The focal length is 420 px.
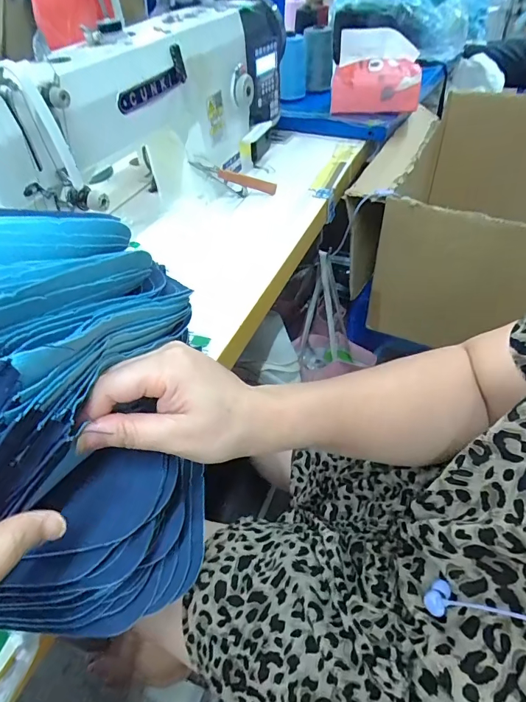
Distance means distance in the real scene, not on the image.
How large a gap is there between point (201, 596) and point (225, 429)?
273 millimetres

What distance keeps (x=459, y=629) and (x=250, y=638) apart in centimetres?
20.6

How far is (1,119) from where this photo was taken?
338mm

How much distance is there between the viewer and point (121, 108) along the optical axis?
45.4 cm

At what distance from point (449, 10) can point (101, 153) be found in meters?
1.11

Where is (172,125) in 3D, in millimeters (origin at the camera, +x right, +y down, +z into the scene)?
(-123, -305, 563)

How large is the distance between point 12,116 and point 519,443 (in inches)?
17.76

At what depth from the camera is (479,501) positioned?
26.5cm

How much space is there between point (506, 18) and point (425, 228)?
1.63m

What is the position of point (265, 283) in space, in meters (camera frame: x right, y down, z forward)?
(0.005, -0.132, 0.817)

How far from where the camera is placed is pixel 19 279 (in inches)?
7.89

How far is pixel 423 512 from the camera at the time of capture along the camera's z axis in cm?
30.5

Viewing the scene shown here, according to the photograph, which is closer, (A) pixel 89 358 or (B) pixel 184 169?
(A) pixel 89 358

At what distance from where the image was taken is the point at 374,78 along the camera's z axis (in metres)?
0.82

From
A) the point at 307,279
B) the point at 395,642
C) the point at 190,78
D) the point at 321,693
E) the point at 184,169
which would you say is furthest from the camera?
the point at 307,279

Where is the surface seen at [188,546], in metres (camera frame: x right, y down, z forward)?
(-0.052, 0.138, 0.294)

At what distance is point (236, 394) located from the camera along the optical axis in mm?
245

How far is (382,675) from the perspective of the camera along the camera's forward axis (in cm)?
28.9

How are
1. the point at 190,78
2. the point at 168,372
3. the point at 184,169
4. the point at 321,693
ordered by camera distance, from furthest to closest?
the point at 184,169, the point at 190,78, the point at 321,693, the point at 168,372

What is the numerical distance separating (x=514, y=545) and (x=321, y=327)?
710 mm

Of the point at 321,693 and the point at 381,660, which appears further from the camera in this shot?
the point at 321,693

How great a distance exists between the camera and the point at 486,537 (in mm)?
240

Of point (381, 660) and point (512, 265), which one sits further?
point (512, 265)
